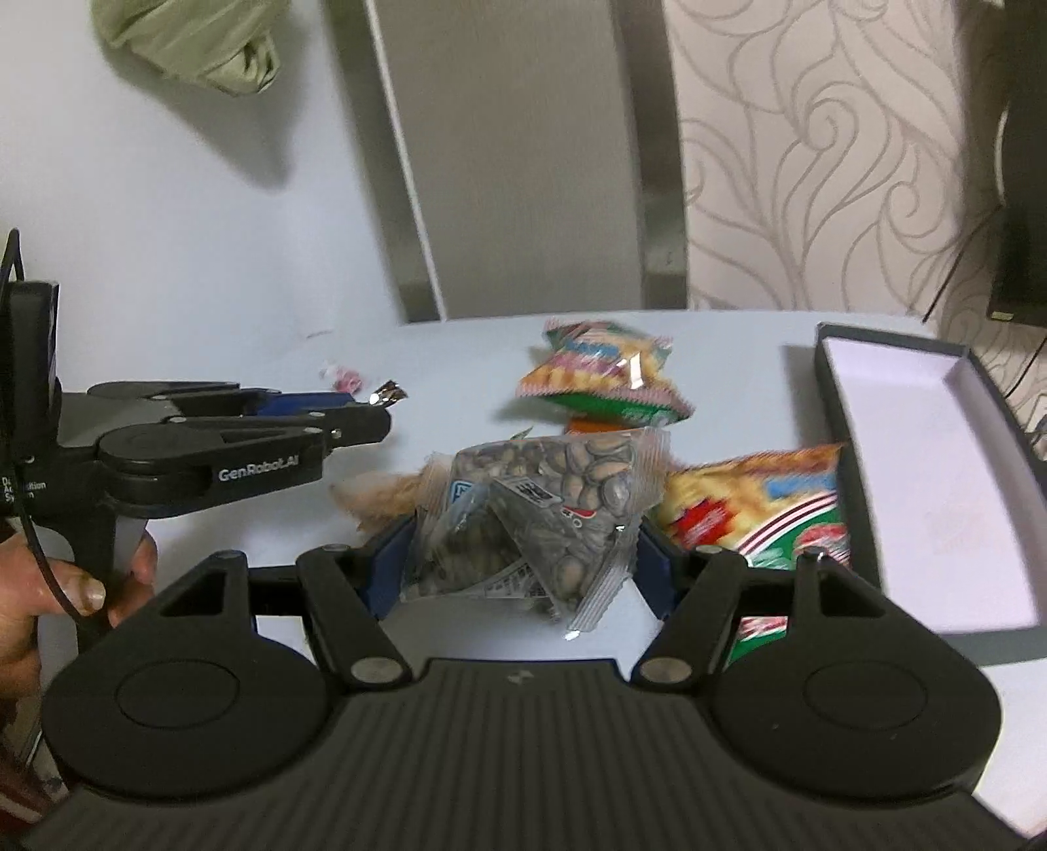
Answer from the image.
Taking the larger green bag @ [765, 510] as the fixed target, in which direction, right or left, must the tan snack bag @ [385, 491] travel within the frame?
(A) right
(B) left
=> (A)
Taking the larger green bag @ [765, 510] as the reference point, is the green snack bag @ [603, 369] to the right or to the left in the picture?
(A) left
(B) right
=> (A)
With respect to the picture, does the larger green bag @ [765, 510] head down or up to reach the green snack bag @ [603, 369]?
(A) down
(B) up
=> (B)
